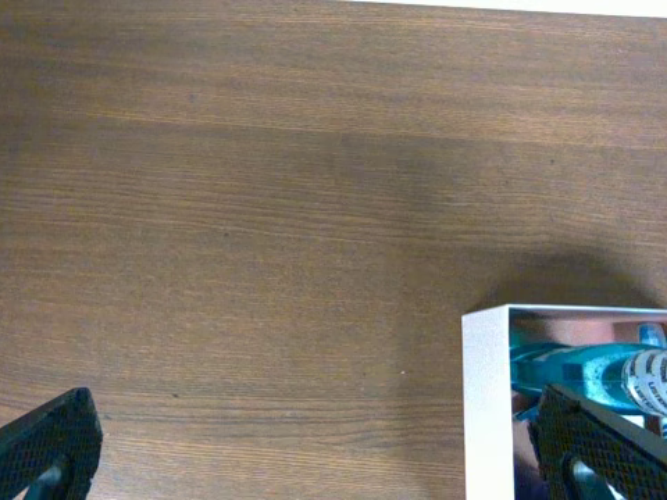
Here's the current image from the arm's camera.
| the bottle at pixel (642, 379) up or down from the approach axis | down |
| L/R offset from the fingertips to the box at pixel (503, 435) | 116 mm to the right |
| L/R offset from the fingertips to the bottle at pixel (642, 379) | 163 mm to the right |
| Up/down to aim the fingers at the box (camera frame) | down |
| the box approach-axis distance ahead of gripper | 133 mm |
